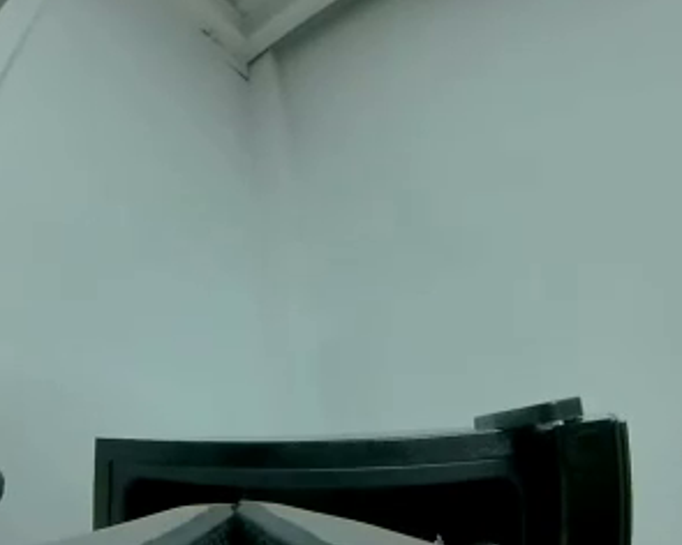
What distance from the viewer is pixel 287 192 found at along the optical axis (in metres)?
1.216

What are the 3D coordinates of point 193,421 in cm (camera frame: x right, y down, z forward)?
(-34.1, 35.3, 72.3)

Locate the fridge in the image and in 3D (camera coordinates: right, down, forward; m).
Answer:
(336, 472), at (0.002, 0.142, 0.228)

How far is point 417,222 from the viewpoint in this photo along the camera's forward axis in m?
1.037

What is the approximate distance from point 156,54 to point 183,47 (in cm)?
19.1

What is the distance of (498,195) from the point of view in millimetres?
959

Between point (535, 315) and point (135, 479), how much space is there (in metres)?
0.893

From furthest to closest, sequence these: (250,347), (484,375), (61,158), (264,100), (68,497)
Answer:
1. (264,100)
2. (250,347)
3. (484,375)
4. (61,158)
5. (68,497)

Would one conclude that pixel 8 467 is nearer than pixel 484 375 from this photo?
Yes

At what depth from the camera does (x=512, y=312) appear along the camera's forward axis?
86.4cm

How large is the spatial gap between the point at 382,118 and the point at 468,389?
878 millimetres

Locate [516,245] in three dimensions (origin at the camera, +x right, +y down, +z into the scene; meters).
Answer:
(0.447, -0.075, 0.903)

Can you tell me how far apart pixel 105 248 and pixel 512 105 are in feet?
3.783

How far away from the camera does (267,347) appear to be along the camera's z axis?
105.4cm

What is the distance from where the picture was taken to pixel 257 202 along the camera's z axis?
4.123 feet

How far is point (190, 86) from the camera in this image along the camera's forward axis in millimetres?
1135

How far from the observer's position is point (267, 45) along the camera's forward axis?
5.030 feet

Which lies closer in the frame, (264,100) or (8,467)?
(8,467)
